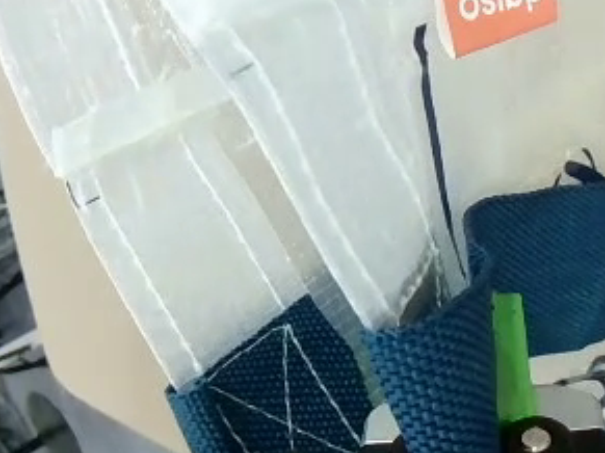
The spot at x=377, y=73 has a depth from the camera of 0.10 m.
For the spot at x=17, y=420 versus the spot at x=379, y=200, closer to the camera is the spot at x=379, y=200.
Relative to the camera, the spot at x=304, y=113 sits at a depth of 0.10 m.
From the camera, the spot at x=65, y=219 is more distant than the spot at x=454, y=451 by 0.58 m.
